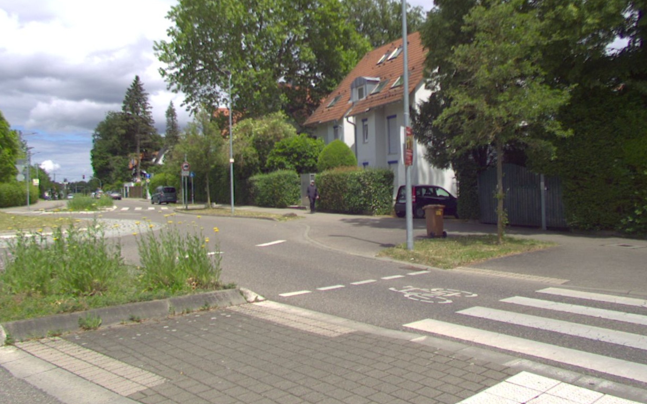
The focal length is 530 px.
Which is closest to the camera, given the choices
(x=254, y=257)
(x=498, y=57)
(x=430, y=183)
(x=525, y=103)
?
(x=254, y=257)

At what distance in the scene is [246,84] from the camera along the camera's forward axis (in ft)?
156

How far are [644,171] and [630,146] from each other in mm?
708

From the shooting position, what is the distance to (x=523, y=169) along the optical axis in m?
17.6

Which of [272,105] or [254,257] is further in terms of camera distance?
[272,105]

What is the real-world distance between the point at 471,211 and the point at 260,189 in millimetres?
19523

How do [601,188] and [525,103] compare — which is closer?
[525,103]

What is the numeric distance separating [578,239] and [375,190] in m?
11.8

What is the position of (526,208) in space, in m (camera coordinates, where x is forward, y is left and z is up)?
(17.50, -6.65, -0.20)

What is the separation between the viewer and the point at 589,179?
1501 centimetres

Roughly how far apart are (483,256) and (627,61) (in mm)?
7794

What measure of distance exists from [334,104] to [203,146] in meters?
10.0

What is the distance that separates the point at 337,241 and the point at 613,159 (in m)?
7.71

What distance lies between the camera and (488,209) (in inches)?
750

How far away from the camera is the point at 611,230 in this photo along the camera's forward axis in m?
14.9

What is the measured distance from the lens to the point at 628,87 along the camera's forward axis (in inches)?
633

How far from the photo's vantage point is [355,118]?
34410 millimetres

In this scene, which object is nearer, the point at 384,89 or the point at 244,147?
the point at 384,89

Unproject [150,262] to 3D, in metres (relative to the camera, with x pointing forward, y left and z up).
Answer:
(10.33, 3.36, -1.13)

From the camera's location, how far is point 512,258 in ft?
35.5

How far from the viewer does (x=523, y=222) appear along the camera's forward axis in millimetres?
17633

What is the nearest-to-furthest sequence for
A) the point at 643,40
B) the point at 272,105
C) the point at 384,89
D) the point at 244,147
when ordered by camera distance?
the point at 643,40
the point at 384,89
the point at 244,147
the point at 272,105

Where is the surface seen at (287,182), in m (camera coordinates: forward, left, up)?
(33.85, 2.27, 1.22)
